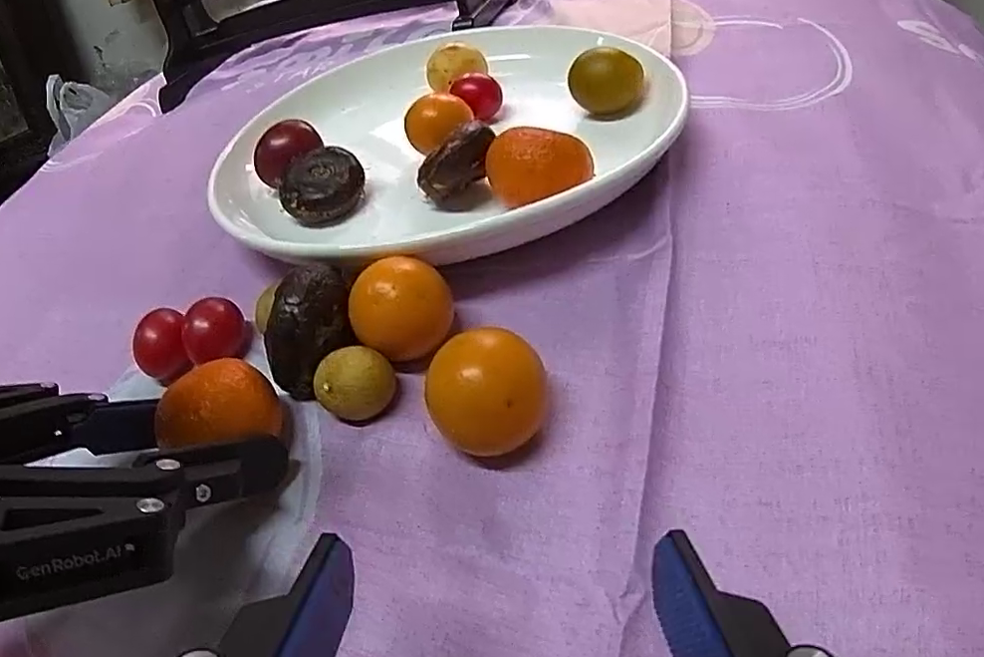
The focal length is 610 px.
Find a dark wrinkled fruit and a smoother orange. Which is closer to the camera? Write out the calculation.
Dark wrinkled fruit: pixel (307, 325), depth ≈ 19.9 cm
Smoother orange: pixel (528, 163), depth ≈ 23.2 cm
Comparison: 19.9 < 23.2
Closer to the camera: dark wrinkled fruit
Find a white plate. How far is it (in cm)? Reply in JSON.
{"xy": [357, 104], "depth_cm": 36.5}
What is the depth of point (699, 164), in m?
0.26
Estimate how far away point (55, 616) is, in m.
0.17
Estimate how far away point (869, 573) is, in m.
0.14
